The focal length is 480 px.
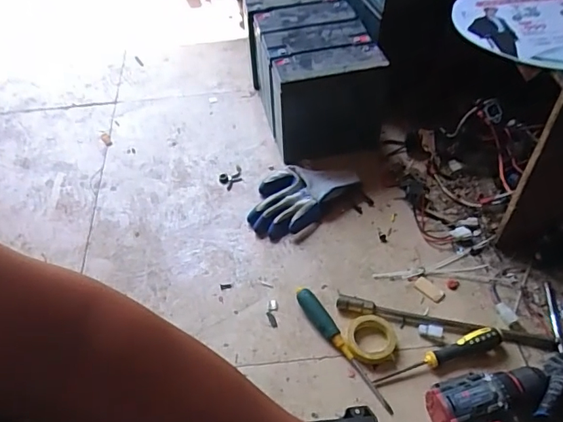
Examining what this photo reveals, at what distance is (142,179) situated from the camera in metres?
0.863

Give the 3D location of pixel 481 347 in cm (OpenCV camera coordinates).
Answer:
(25.5, 17.5, 61.7)

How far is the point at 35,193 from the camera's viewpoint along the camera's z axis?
0.846m

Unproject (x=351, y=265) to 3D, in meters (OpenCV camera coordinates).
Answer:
(0.104, 0.082, 0.721)

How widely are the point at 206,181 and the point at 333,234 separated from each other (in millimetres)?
250

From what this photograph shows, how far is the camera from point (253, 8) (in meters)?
0.898

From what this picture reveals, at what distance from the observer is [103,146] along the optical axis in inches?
36.18

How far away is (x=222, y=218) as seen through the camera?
79.5cm

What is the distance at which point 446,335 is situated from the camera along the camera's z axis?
637 mm

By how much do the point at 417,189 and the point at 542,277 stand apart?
219mm

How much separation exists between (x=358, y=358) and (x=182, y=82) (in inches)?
27.29

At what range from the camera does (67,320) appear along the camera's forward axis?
273 mm

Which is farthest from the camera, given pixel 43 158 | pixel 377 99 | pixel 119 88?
pixel 119 88

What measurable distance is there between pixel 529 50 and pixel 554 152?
4.90 inches

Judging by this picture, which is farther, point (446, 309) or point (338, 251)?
point (338, 251)

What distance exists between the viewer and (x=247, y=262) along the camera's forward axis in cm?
73.7

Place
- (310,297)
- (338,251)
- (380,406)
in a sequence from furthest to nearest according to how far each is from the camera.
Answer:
(338,251), (310,297), (380,406)

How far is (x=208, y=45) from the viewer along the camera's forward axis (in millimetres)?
1107

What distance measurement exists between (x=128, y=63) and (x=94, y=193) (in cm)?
36.8

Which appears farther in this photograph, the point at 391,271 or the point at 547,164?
the point at 391,271

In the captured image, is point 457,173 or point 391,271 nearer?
point 391,271

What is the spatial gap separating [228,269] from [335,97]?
0.320 meters

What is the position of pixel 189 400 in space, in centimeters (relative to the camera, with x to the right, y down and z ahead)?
(-5.9, 12.2, 30.7)
